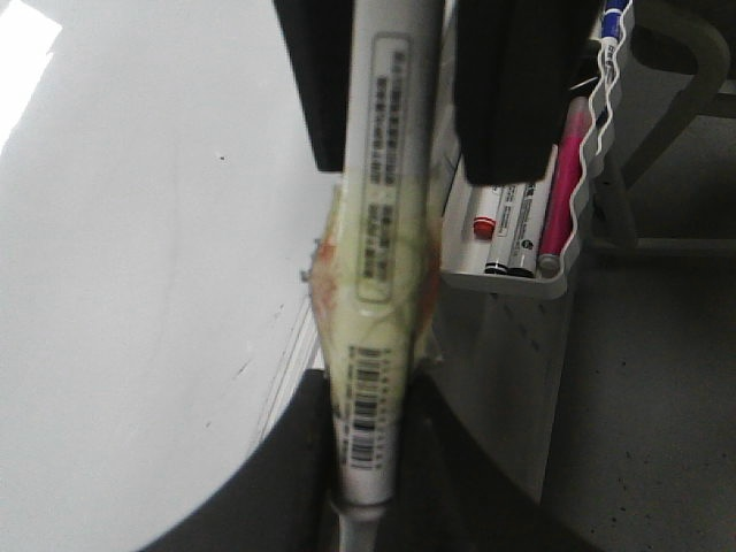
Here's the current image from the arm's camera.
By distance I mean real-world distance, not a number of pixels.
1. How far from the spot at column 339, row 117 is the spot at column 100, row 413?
around 141 mm
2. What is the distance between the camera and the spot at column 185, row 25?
around 237 mm
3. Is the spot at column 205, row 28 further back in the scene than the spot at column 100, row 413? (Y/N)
Y
